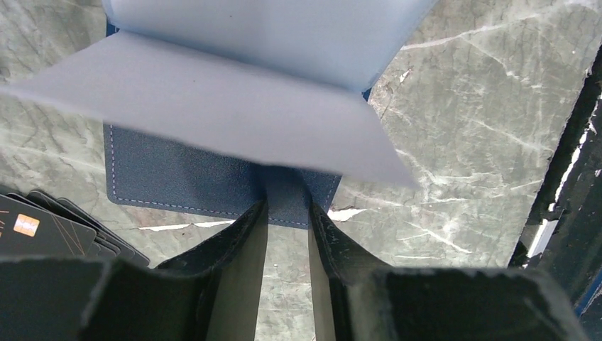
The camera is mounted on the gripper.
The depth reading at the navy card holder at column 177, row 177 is 139 millimeters.
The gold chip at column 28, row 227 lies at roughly 142 millimeters from the camera.
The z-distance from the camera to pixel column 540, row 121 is 151 millimeters.
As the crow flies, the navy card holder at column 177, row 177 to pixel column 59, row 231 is 65 millimeters.
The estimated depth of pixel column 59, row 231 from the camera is 145 millimeters.
